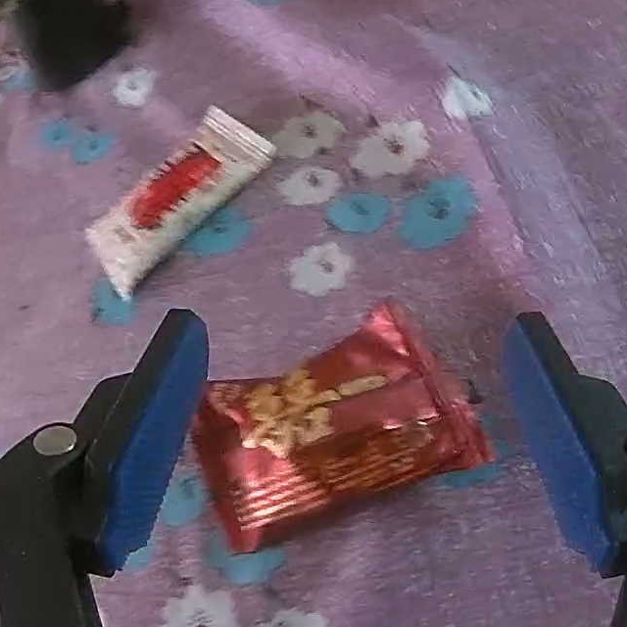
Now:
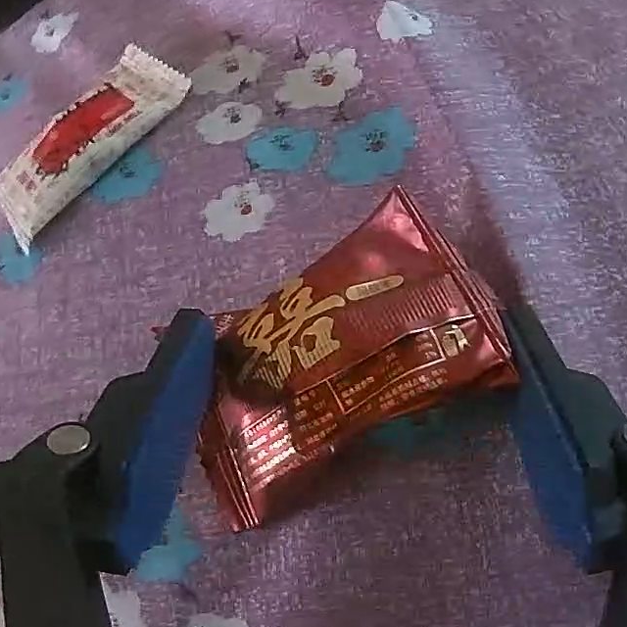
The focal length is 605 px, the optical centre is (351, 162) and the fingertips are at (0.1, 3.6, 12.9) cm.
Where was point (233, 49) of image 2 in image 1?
[311, 115]
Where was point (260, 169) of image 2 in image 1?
[338, 231]
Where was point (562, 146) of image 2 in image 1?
[602, 216]
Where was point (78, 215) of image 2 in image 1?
[174, 266]
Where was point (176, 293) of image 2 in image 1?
[267, 340]
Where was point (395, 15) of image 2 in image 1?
[457, 90]
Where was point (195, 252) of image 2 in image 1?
[283, 304]
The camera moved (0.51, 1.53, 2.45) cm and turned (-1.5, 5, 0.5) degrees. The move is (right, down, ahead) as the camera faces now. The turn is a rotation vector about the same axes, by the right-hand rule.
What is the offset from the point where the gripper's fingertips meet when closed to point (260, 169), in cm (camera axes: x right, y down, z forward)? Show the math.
Match in image 1: (338, 231)
Lens distortion: small
Without the rotation = (338, 231) rotated by (1.5, -5, -0.5) degrees = (286, 216)
Disparity in y = 216 - 169 = 47 px
Pixels from centre = 216 - 162 = 54 px
Depth = (focal length * move down - pixels from centre * move ahead) / disparity = (605 * 1.53 - 54 * 2.45) / 47 = (925.65 - 132.3) / 47 = 793.35 / 47 = 16.9 cm
Right of the camera = (x - centre x) * depth / focal length = (260 - 351) * 16.9 / 605 = -2.5 cm
Down from the camera = (y - centre y) * depth / focal length = (169 - 162) * 16.9 / 605 = 0.2 cm
Offset = (right, down, depth) - fingertips = (-2.5, 0.2, 16.9) - (0.1, 3.6, 12.9) = (-2.6, -3.4, 4.0) cm
Between the fingers? no
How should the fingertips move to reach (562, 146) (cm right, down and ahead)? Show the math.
Match in image 1: (602, 216)
Lens distortion: too large to triangulate
Depth by eye ~ 15.1 cm
Right of the camera ~ 5.5 cm
Down from the camera ~ -0.4 cm
Offset = (right, down, depth) - fingertips = (5.5, -0.4, 15.1) - (0.1, 3.6, 12.9) = (5.4, -4.0, 2.2) cm
Between the fingers? no
